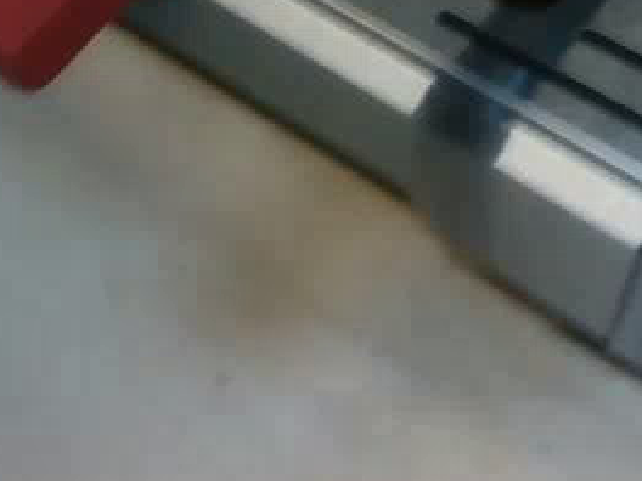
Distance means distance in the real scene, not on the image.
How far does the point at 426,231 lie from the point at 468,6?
67mm

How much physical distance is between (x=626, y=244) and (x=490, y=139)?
0.042 meters

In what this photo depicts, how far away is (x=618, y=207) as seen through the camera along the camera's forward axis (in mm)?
348

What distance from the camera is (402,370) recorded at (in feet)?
1.285

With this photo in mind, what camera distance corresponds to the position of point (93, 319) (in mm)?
408

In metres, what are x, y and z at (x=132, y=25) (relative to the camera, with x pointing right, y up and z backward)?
(-0.059, 0.068, -0.465)

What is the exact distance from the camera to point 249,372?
395 mm

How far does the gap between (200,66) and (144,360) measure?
0.101m

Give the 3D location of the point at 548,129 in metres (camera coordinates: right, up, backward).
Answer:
(0.055, 0.027, -0.359)

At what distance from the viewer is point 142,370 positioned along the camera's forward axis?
0.399 m

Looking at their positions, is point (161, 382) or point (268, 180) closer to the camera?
point (161, 382)

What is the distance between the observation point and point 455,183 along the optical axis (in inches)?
14.75

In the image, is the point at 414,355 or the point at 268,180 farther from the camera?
the point at 268,180

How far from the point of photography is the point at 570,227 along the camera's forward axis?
14.00 inches

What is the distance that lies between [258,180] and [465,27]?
0.083 metres

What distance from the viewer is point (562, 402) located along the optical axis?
0.383m

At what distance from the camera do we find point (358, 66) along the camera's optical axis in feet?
1.247

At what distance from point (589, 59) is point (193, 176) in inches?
4.89

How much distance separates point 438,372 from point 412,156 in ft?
0.189

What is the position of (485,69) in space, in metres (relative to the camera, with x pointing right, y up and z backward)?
(0.041, 0.043, -0.371)
